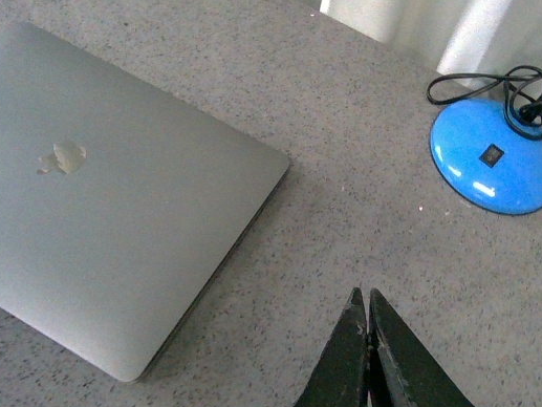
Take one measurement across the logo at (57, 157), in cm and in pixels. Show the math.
True span ≈ 3.4 cm
Endpoints: (39, 158), (85, 156)
Span in pixels = √((85 − 39)² + (158 − 156)²) = 46 px
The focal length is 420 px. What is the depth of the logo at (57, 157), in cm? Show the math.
Depth = focal length × true span ÷ span in pixels = 420 × 3.4 ÷ 46 = 31.0 cm
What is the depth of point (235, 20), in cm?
46.1
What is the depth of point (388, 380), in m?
0.073
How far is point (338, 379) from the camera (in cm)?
6.8
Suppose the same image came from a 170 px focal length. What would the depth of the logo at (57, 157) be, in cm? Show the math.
Depth = focal length × true span ÷ span in pixels = 170 × 3.4 ÷ 46 = 12.6 cm
